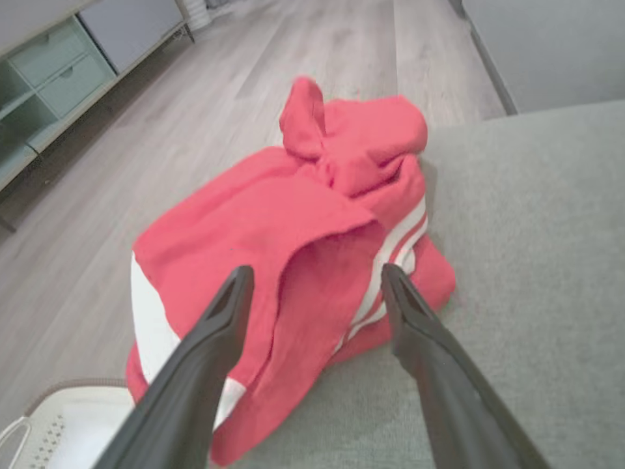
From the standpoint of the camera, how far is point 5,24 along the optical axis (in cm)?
154.0

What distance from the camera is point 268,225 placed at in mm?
161

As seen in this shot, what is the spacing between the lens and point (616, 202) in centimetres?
19.1

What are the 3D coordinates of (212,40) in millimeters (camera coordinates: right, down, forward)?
(-722, -1409, 2340)

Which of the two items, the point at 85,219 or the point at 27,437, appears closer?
the point at 27,437

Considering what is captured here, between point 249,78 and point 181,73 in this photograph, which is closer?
point 249,78

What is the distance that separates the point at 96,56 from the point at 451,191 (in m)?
2.072

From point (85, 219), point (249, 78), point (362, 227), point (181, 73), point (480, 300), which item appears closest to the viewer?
point (362, 227)

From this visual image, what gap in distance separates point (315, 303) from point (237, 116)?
1.350 meters

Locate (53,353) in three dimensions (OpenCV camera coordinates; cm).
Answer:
(-65.9, 30.2, 78.1)

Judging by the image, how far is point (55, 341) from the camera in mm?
806

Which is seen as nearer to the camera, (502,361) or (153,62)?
(502,361)

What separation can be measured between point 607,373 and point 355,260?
5.01 inches

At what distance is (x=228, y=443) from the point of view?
0.155 m

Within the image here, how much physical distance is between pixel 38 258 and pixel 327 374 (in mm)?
1325

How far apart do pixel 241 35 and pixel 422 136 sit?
243.8 cm

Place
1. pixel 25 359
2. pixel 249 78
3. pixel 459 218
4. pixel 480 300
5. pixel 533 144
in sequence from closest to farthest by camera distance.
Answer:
1. pixel 480 300
2. pixel 459 218
3. pixel 533 144
4. pixel 25 359
5. pixel 249 78

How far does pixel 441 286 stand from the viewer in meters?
0.177

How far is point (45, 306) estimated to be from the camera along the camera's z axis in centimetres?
90.9

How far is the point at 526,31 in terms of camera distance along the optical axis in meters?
0.625

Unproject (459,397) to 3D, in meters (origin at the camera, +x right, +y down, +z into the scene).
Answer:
(0.029, 0.032, 0.060)

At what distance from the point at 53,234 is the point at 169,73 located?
1394mm

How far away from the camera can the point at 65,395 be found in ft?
1.683
